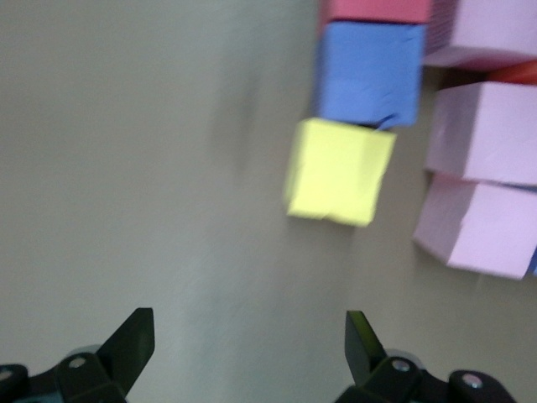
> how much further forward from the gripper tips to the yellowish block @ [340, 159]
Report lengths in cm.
5 centimeters
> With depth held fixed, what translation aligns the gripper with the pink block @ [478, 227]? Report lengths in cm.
right 16 centimeters, up 4 centimeters
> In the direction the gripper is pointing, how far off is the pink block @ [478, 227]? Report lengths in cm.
7 centimeters
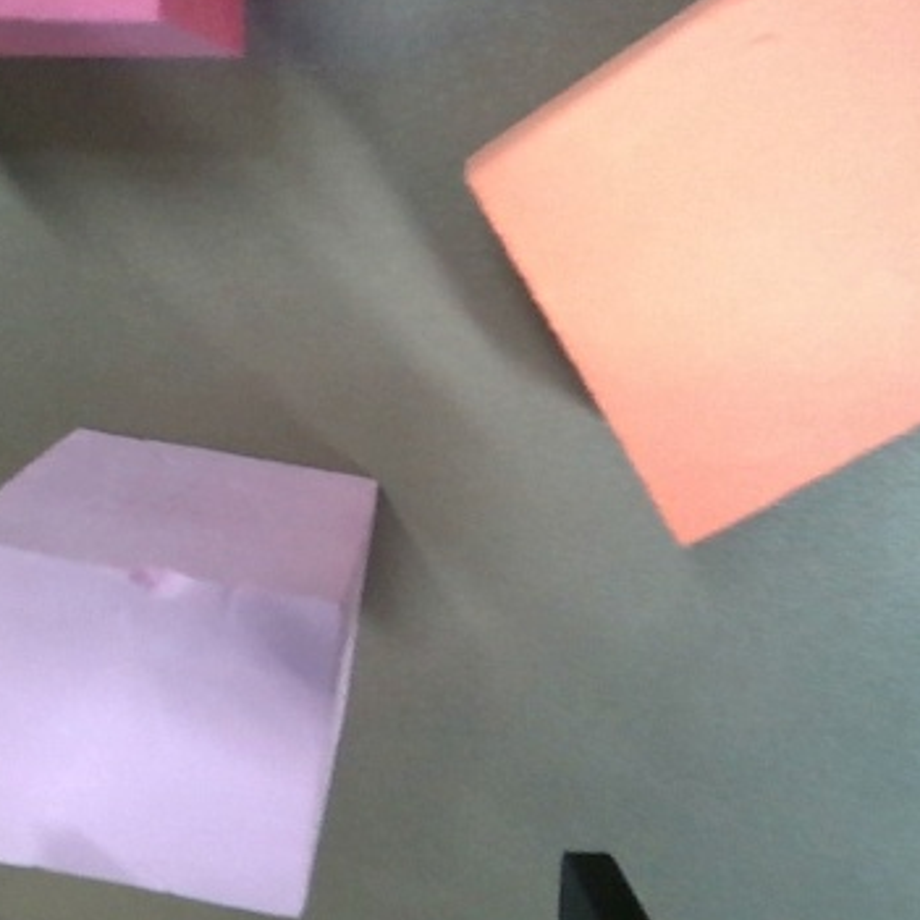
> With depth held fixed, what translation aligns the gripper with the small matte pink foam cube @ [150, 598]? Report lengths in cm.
left 2 centimeters, up 5 centimeters
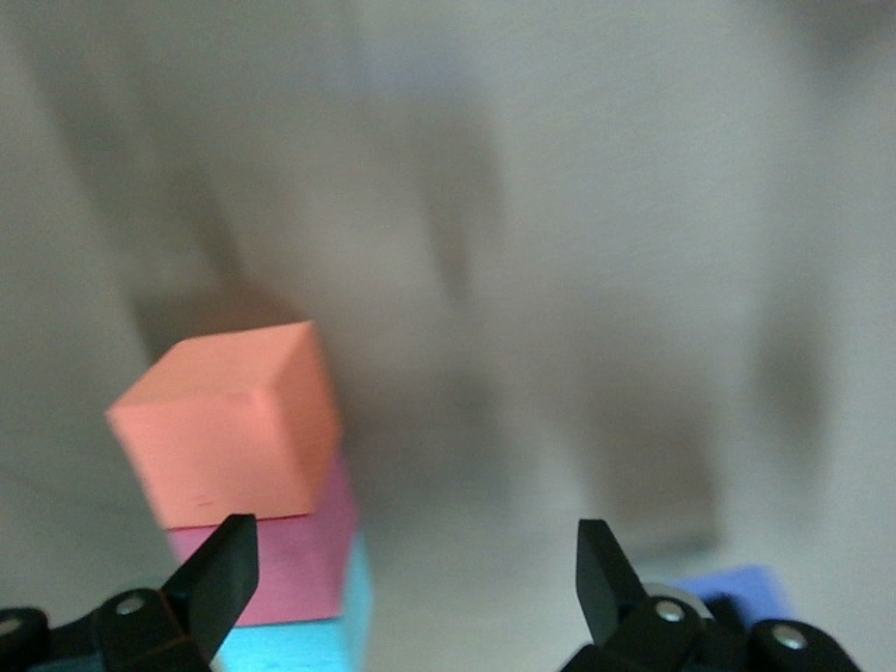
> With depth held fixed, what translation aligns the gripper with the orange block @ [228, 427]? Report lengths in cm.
left 7 centimeters, up 3 centimeters
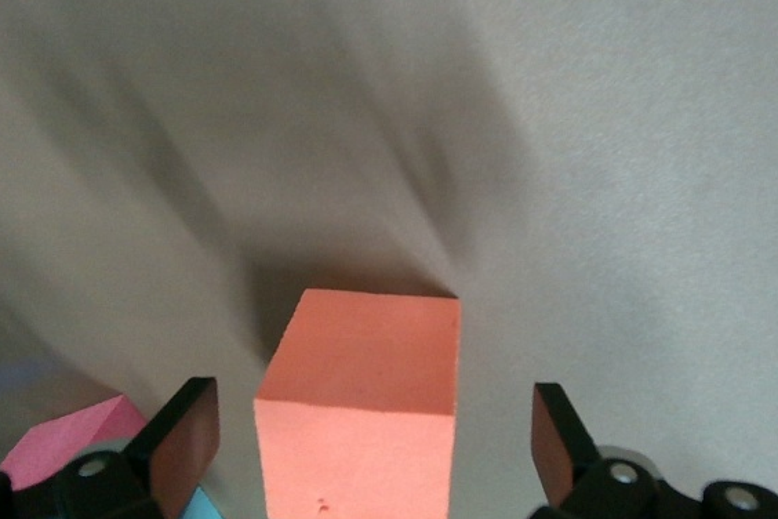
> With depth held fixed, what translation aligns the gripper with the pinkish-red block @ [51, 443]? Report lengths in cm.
left 15 centimeters, down 5 centimeters
